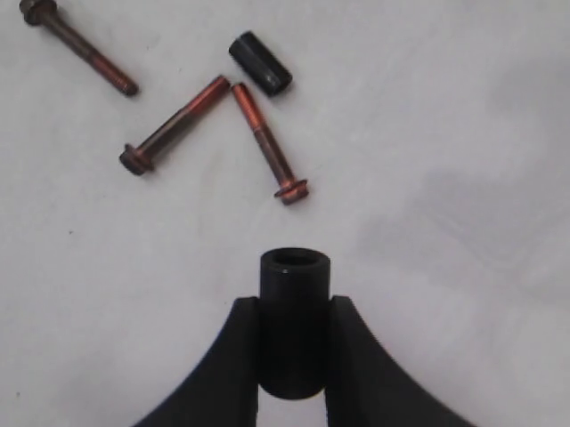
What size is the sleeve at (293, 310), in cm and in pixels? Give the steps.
Physical size ~ 3.9 cm
Endpoints: (293, 247), (293, 399)
Apparent size = 399 - 247 = 152 px
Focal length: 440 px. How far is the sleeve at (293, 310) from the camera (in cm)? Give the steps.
Distance = focal length * physical size / apparent size = 440 * 3.9 / 152 = 11.3 cm
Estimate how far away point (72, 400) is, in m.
0.260
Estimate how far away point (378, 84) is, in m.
0.242
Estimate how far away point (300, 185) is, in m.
0.232
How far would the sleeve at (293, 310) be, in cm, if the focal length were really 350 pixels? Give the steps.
Distance = focal length * physical size / apparent size = 350 * 3.9 / 152 = 9.0 cm
